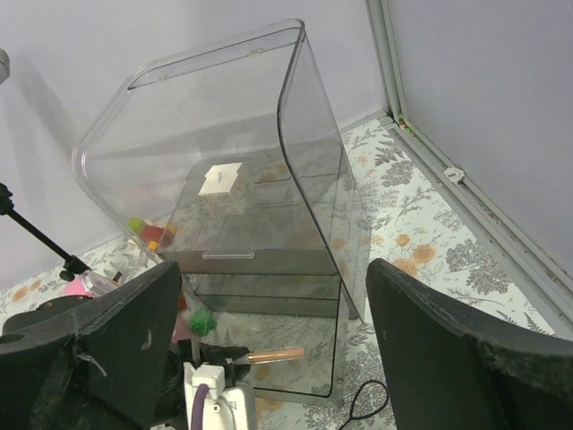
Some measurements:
Input: Need to know the nearer one: pixel (43, 123) or pixel (566, 249). Reply in plain English.
Output: Pixel (566, 249) is nearer the lens.
Input: So how far is pixel (391, 95) from pixel (43, 123)? Reply in plain English.
Output: Around 25.9 inches, point to point.
Input: What's the depth to pixel (526, 30)? Reply in plain English.
Output: Looks like 15.4 inches.
Input: depth of pixel (345, 63)
Reply in plain English.
Output: Roughly 29.2 inches.
Input: For this image, is the camera closer to pixel (555, 283) or not, when compared with pixel (80, 378)? (yes/no)
Output: No.
Input: What distance is pixel (391, 95) from the camera at? Reply in plain English.
Output: Around 31.0 inches.
